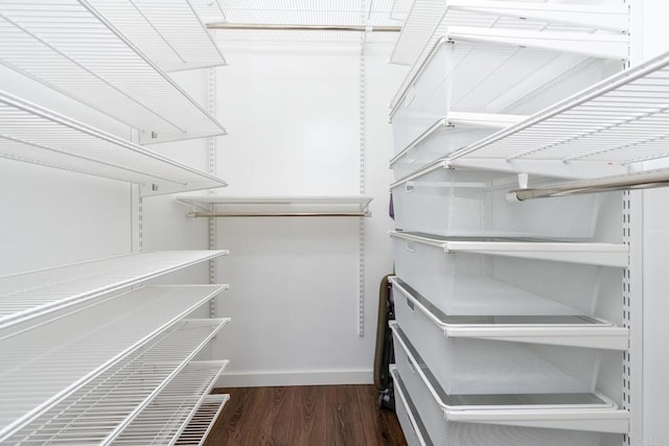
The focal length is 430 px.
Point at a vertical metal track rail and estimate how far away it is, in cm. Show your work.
Pixel: (213, 172)
Endpoints: (211, 68), (213, 317)
Span in pixels = √((213 − 211)² + (317 − 68)²) = 249 px
True span ≈ 144.7 cm
Depth = focal length × true span ÷ span in pixels = 430 × 144.7 ÷ 249 = 249.9 cm
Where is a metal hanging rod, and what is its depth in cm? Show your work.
Pixel: (303, 28)
Endpoints: (207, 26), (399, 28)
Span in pixels = √((399 − 207)² + (28 − 26)²) = 192 px
True span ≈ 102.8 cm
Depth = focal length × true span ÷ span in pixels = 430 × 102.8 ÷ 192 = 230.2 cm
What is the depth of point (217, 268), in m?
2.511
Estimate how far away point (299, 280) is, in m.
2.533
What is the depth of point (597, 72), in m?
1.310
